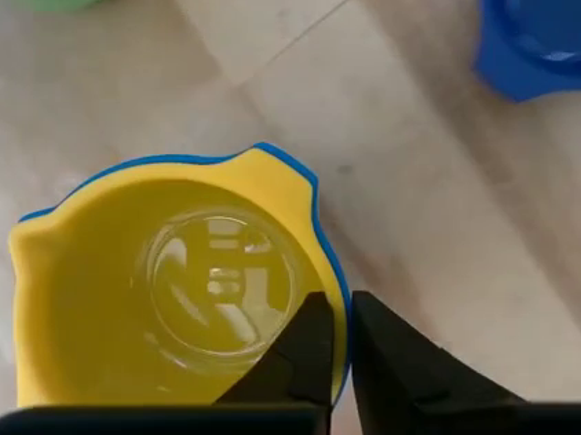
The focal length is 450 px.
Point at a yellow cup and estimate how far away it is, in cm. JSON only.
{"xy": [174, 263], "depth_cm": 12.5}
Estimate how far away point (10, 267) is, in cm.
17.0
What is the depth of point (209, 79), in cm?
14.5
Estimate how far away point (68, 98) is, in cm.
15.6
